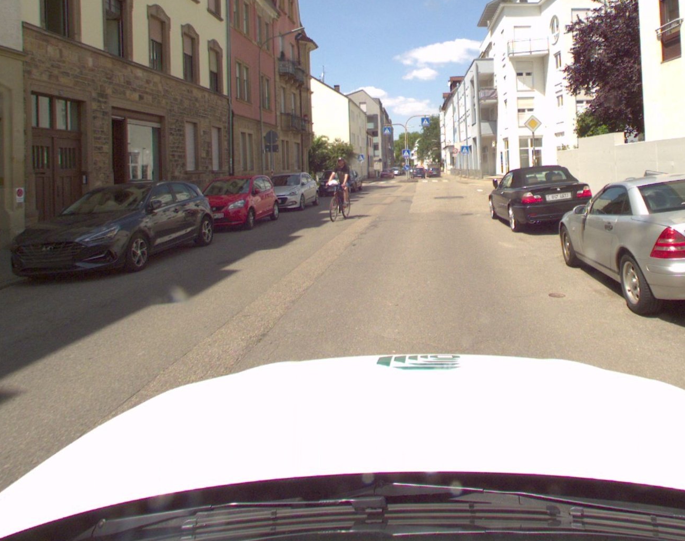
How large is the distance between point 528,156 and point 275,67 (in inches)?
832

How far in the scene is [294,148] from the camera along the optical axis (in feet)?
112

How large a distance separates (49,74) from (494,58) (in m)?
37.8

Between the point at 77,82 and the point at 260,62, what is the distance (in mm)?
14906

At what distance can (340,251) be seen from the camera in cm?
921

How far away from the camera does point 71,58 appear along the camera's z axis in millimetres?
12937

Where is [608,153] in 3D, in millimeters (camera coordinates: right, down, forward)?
(7354, -3085, 12935)

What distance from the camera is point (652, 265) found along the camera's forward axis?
4.39 metres

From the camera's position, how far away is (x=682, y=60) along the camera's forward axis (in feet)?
38.6

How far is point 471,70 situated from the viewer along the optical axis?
4454cm

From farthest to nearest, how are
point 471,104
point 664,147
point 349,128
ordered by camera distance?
point 349,128
point 471,104
point 664,147

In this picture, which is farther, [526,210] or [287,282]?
[526,210]

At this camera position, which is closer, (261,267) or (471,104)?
(261,267)

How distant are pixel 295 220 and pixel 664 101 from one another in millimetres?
11363

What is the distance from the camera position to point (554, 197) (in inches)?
396

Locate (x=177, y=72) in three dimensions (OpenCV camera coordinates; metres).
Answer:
(-5.81, -6.96, 18.17)

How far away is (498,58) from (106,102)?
34.5 metres

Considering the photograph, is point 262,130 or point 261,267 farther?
point 262,130

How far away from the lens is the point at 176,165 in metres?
18.6

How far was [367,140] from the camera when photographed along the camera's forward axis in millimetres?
75417

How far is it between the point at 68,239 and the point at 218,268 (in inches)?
84.5

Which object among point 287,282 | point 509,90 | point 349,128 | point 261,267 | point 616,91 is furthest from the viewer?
point 349,128

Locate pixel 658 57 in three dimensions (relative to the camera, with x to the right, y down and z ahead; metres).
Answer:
(9.13, -5.89, 12.81)
